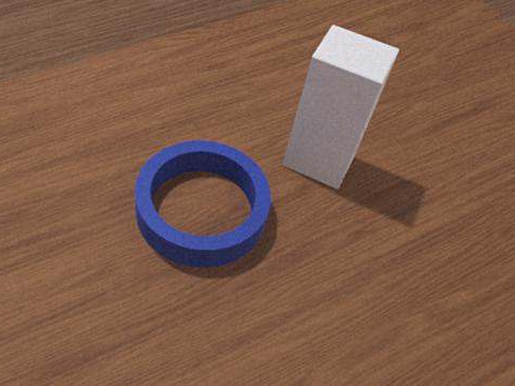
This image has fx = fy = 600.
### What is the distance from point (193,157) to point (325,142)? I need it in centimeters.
10

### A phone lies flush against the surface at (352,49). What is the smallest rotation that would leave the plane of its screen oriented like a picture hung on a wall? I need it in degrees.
90

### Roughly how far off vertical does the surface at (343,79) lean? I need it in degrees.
0

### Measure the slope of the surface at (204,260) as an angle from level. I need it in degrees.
90

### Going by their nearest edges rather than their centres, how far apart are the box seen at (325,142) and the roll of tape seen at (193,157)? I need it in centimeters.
3

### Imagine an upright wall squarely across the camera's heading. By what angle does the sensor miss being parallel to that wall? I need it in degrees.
52

